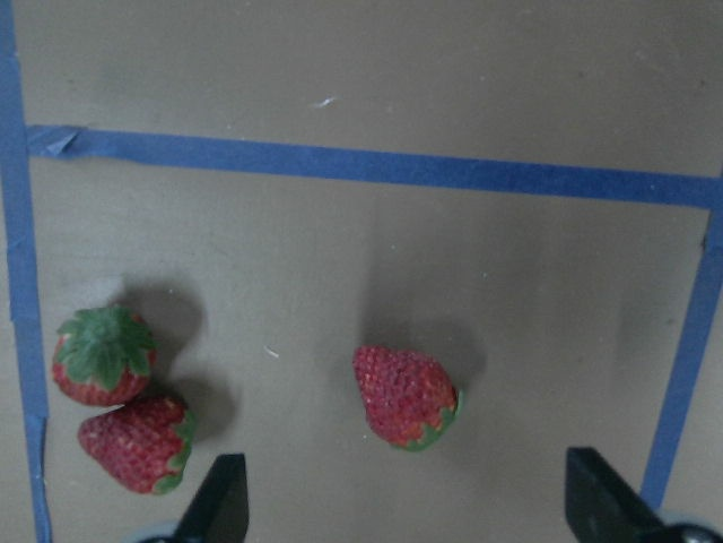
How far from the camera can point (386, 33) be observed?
160mm

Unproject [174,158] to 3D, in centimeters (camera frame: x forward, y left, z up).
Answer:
(17.1, 6.1, 3.7)

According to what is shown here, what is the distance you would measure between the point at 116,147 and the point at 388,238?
9.3 cm

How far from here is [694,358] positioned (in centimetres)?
18.7

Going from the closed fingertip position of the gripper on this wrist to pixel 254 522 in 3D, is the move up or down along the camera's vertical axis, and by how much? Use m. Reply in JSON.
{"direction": "down", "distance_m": 0.041}

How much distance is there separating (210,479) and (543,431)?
0.12 metres

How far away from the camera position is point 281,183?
0.566 feet

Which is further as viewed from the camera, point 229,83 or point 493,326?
point 493,326

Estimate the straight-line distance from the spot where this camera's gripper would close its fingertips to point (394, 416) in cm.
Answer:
1.4

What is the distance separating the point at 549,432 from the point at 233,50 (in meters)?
0.17

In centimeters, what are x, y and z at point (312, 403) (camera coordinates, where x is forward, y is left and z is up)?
(19.4, 1.9, -4.8)

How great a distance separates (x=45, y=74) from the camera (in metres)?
0.16

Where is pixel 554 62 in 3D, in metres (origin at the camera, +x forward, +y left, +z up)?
(0.161, -0.059, 0.065)

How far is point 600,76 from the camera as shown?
6.38 inches

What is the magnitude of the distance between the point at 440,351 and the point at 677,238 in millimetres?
88

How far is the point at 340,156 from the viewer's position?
170 mm

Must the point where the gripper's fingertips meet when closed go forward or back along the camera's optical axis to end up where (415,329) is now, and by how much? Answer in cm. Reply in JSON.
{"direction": "forward", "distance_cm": 2.5}

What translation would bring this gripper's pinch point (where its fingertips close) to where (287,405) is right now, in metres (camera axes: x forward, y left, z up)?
(0.034, 0.040, 0.009)

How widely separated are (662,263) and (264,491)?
168mm

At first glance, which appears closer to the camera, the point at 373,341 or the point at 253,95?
the point at 253,95

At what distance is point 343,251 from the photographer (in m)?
0.18

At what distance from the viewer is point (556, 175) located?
170 millimetres

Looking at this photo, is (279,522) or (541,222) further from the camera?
(279,522)

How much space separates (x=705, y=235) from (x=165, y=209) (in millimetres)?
181

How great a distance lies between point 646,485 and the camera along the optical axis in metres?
0.20
